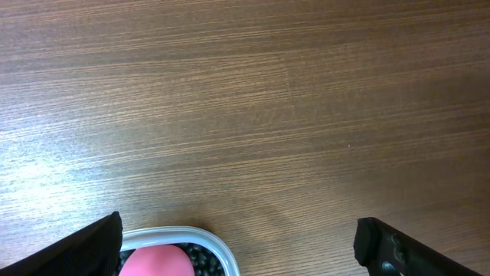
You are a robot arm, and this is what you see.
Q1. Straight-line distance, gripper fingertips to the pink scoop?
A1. 14.3 cm.

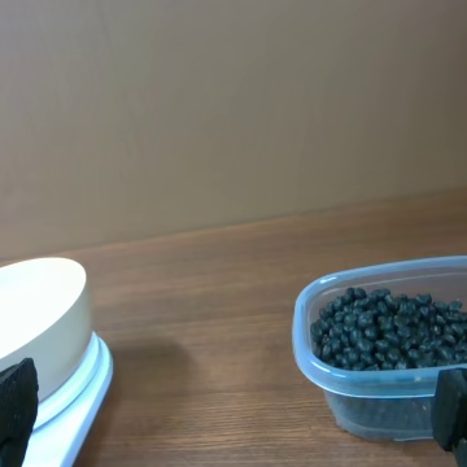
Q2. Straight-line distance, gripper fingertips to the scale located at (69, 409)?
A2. 28.4 cm.

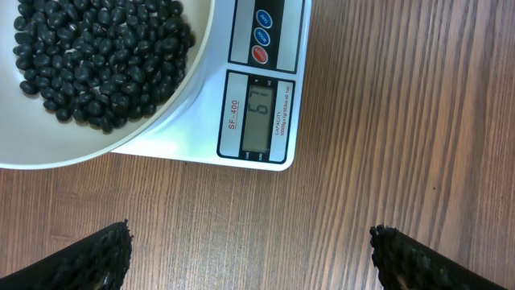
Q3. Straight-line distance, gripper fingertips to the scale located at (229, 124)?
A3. 11.9 cm.

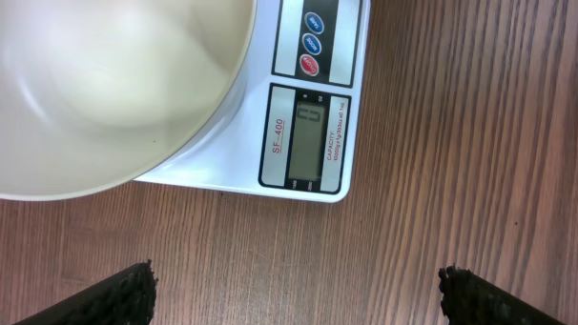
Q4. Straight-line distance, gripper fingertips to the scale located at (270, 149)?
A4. 11.9 cm.

